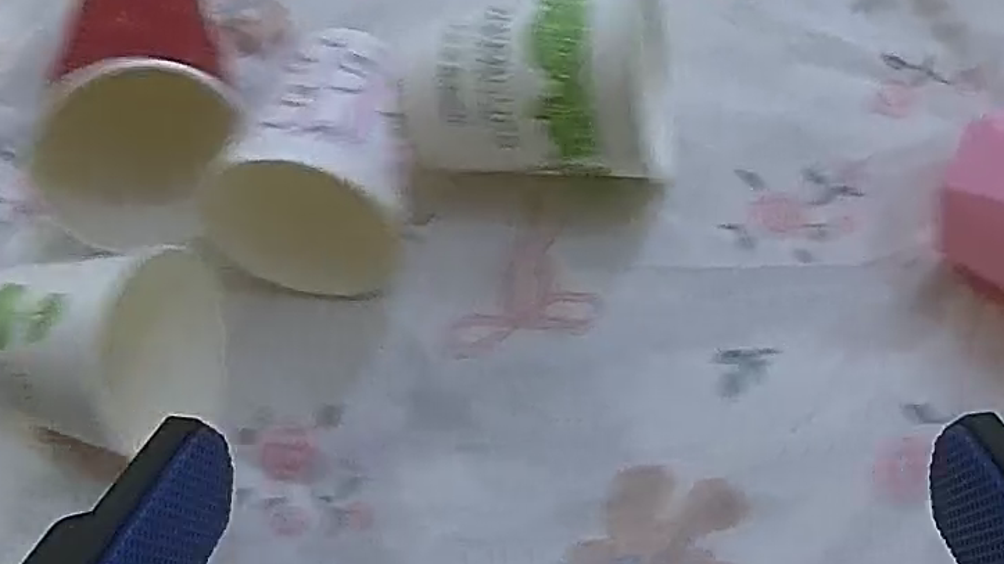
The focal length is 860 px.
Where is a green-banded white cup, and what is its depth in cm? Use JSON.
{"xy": [538, 82], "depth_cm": 25.9}
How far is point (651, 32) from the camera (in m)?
0.287
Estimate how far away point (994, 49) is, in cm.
30.4
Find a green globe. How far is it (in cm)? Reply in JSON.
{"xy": [35, 318], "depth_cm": 22.3}
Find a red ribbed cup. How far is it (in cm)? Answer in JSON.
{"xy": [137, 89], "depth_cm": 26.0}
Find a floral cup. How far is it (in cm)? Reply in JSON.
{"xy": [318, 172], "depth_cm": 24.2}
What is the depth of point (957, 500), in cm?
10.0
